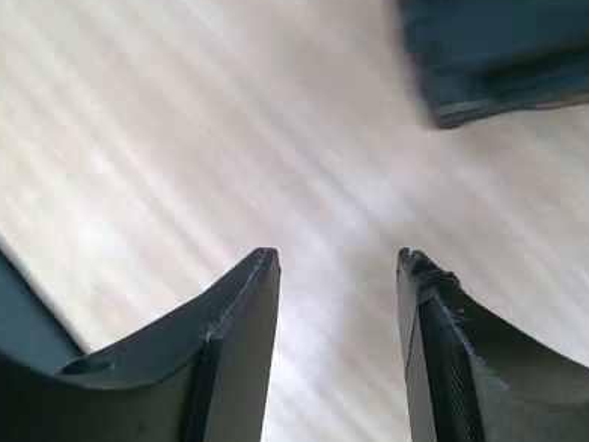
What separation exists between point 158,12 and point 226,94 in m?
0.051

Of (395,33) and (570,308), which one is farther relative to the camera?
(395,33)

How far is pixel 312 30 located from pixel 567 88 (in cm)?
12.9

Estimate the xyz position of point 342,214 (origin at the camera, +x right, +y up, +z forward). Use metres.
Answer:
(0.020, 0.003, 0.240)

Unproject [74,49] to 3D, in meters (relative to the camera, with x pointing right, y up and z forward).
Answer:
(-0.100, 0.079, 0.274)

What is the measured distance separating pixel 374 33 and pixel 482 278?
4.33 inches

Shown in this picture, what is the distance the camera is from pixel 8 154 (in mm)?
278

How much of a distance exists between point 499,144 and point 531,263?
0.048 metres

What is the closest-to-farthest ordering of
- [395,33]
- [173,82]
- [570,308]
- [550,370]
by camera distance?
1. [550,370]
2. [570,308]
3. [395,33]
4. [173,82]

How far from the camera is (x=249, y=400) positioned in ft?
0.366

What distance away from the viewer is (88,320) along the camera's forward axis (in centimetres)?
26.2

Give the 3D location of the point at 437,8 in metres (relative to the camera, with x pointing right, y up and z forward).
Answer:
(0.036, 0.053, 0.143)

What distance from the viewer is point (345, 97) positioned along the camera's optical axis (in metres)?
0.244

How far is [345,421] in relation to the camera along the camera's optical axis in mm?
233

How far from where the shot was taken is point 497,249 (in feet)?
0.740

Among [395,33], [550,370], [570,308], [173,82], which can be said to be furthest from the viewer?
[173,82]

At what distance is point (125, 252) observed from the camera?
0.261 meters

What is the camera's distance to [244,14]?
0.843 ft

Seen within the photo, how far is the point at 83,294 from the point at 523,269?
184mm

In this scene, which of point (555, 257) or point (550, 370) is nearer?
point (550, 370)

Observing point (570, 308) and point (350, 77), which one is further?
point (350, 77)

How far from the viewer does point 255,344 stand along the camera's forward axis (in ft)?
0.385

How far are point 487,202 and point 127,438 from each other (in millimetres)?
200
